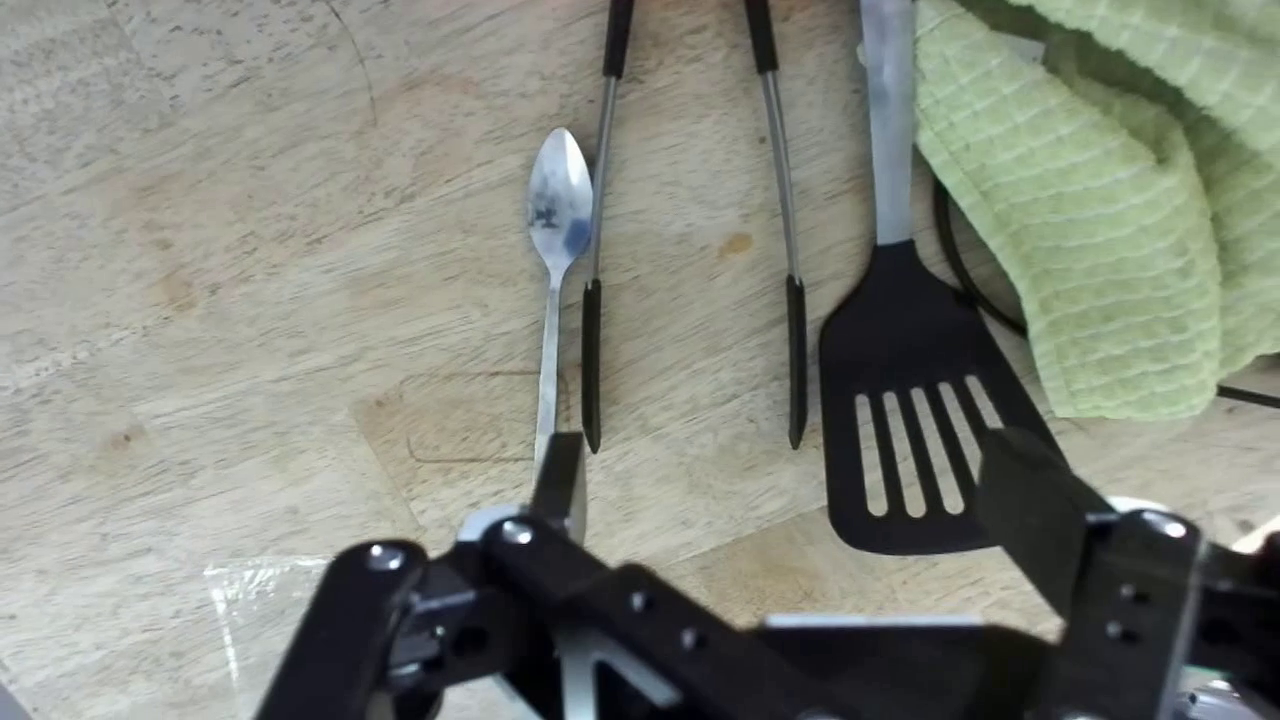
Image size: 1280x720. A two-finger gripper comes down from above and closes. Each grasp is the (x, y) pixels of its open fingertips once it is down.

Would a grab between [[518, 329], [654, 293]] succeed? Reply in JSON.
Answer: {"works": false, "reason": "misses"}

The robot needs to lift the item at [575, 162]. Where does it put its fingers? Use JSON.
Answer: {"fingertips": [[481, 220], [640, 187]]}

